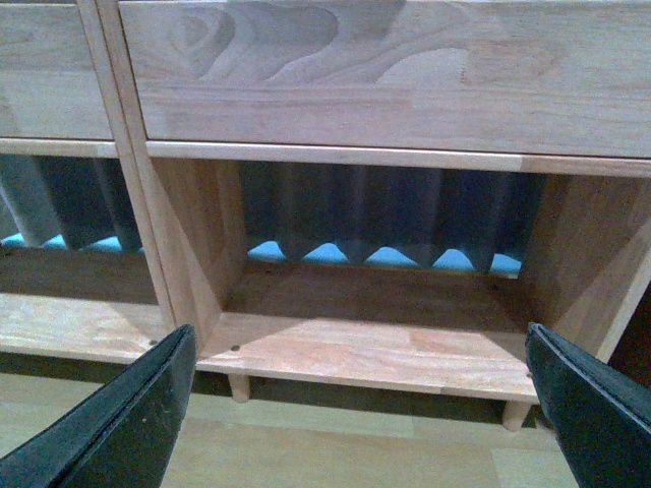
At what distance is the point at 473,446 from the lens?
67.9 cm

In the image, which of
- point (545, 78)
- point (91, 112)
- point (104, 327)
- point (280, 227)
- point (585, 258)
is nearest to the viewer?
point (545, 78)

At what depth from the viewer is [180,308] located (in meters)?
0.575

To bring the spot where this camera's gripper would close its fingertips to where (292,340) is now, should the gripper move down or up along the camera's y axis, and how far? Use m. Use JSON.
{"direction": "down", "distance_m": 0.129}

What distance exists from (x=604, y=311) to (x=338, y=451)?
17.73 inches

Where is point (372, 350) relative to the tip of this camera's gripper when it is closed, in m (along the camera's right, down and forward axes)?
(0.068, 0.142, 0.556)

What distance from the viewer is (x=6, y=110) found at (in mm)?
446

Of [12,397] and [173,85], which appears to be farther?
[12,397]

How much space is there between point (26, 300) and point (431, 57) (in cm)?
80.8

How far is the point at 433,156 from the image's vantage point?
400 millimetres

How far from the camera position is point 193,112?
16.31 inches

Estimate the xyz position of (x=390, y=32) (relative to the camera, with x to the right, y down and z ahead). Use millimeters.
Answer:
(57, -193, 357)

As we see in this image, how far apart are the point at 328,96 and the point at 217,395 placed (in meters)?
0.598

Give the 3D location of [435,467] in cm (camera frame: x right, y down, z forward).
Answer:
(17.7, 35.3, 64.9)

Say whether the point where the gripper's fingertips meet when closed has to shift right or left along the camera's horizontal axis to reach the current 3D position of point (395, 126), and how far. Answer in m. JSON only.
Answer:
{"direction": "right", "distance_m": 0.059}

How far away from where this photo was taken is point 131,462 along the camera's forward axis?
7.3cm

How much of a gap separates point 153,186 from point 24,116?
157 millimetres

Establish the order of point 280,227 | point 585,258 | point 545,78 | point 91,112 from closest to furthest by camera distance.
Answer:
point 545,78 → point 91,112 → point 585,258 → point 280,227

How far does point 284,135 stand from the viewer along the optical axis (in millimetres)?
411

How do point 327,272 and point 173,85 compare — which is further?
point 327,272

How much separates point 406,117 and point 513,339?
0.468 metres

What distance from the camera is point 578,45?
0.348 meters

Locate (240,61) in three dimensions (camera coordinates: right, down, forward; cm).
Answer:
(-8.2, -18.1, 38.8)

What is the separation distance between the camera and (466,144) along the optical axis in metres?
0.394

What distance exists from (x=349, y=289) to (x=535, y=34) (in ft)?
1.757

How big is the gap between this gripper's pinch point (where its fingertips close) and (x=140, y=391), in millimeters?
50
